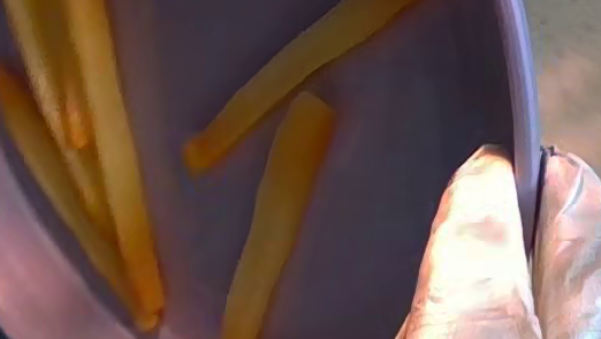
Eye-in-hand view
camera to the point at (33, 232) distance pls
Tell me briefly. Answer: Estimated at 21.7 centimetres.
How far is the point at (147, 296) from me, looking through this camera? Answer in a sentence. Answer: It's 19.9 centimetres away.
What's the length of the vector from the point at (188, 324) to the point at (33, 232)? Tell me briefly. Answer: Estimated: 5.0 centimetres.
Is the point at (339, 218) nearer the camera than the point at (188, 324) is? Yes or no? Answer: yes
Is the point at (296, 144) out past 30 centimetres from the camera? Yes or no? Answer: no
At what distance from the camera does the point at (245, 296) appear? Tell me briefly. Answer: Looks like 18.4 centimetres.
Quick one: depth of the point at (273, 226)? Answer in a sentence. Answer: The point at (273, 226) sits about 17.7 centimetres away.
